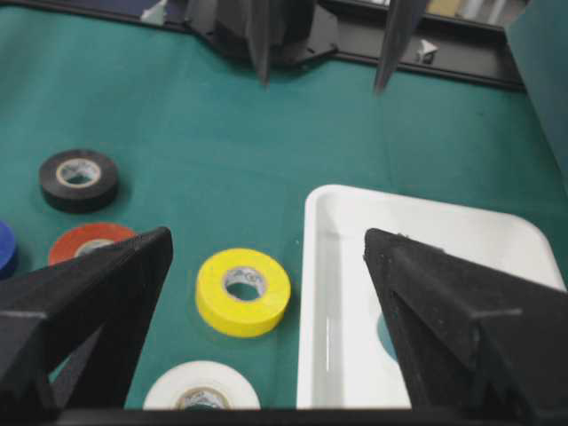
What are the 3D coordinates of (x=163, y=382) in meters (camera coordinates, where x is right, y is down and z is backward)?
(-0.076, 0.105, -0.374)

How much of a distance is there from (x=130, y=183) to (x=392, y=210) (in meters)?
0.24

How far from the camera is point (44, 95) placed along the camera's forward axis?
1.923 feet

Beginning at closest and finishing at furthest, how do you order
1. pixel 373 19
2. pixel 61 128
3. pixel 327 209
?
1. pixel 327 209
2. pixel 61 128
3. pixel 373 19

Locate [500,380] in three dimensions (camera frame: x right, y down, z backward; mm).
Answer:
(30, 22, -80)

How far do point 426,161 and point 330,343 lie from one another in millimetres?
274

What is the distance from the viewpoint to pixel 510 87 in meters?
0.77

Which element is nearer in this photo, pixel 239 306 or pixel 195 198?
pixel 239 306

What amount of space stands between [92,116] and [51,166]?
98mm

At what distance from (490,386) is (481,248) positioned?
1.551ft

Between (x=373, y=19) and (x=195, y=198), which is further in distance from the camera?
(x=373, y=19)

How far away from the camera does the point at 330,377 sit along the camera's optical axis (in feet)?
1.38

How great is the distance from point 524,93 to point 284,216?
446 mm

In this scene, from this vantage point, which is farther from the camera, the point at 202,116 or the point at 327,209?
the point at 202,116

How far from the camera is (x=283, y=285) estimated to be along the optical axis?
449mm

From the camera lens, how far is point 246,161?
1.878 feet

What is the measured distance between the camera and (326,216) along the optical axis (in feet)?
1.67

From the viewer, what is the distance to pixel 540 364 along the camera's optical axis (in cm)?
7.8

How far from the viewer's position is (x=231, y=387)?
38.0cm

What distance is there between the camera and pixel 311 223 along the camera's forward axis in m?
0.47

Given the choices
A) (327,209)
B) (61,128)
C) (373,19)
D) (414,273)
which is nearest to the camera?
(414,273)

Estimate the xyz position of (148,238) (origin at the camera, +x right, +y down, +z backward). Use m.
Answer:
(-0.031, 0.004, -0.137)

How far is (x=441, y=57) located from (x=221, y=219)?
18.25 inches
